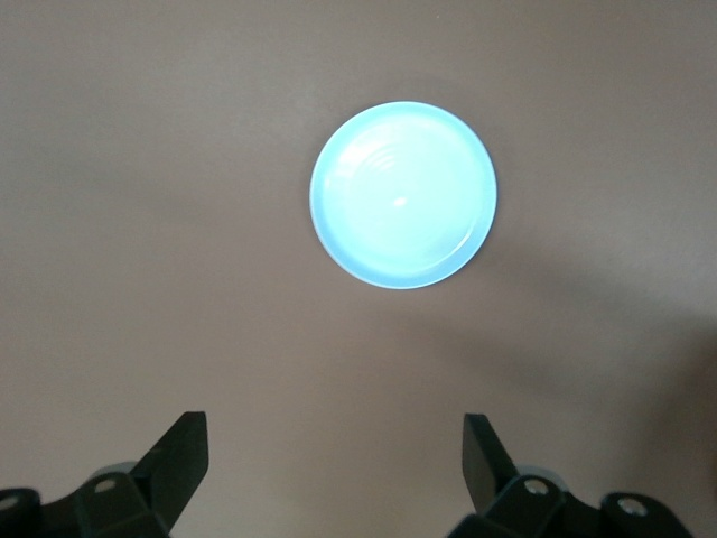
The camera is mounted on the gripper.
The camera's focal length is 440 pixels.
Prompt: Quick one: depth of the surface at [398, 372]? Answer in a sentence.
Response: The camera is 490 millimetres from the surface at [398, 372].

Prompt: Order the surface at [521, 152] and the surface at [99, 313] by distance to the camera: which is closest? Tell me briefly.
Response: Closer: the surface at [521, 152]

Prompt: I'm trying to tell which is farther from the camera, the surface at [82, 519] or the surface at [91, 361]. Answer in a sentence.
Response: The surface at [91, 361] is the farther one.

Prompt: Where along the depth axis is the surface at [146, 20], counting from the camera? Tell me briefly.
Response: 453 millimetres.

